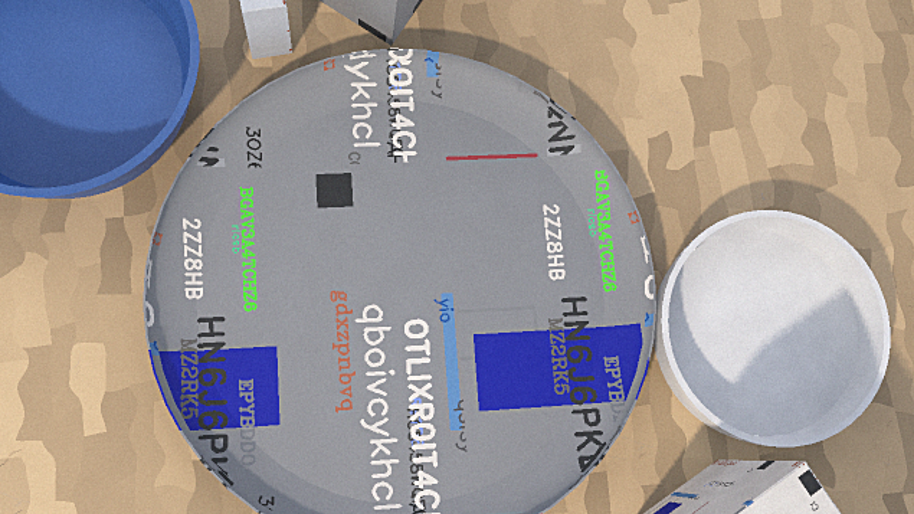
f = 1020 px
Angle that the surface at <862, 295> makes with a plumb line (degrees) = 6 deg
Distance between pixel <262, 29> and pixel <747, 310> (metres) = 0.30 metres
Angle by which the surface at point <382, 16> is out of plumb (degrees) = 0 deg
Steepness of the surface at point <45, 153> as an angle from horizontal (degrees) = 0 deg
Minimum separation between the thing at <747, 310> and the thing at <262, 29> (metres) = 0.24 metres
